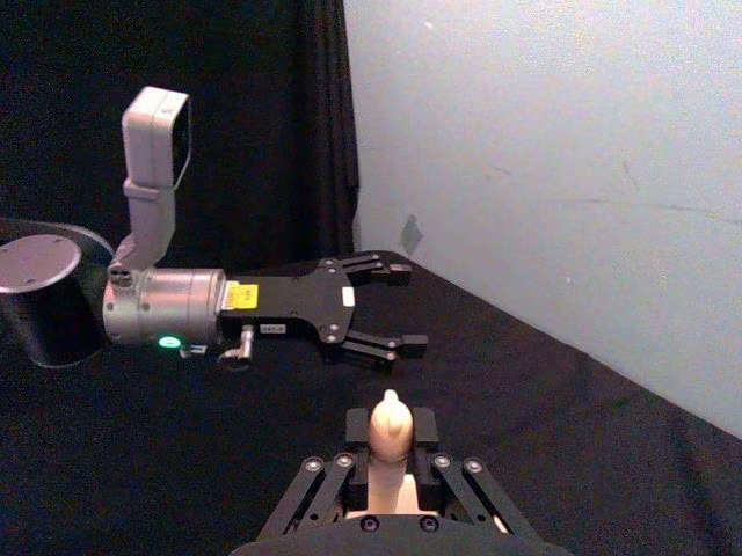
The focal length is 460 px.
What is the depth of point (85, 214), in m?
0.82
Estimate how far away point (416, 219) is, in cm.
77.7
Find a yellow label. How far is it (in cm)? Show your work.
Location: (240, 295)
Edges: (225, 295), (257, 295)
Span in pixels = 257 − 225 = 32 px
True span ≈ 2.3 cm
Distance from the camera = focal length × true span ÷ span in pixels = 460 × 2.3 ÷ 32 = 33.1 cm
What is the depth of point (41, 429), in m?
0.40
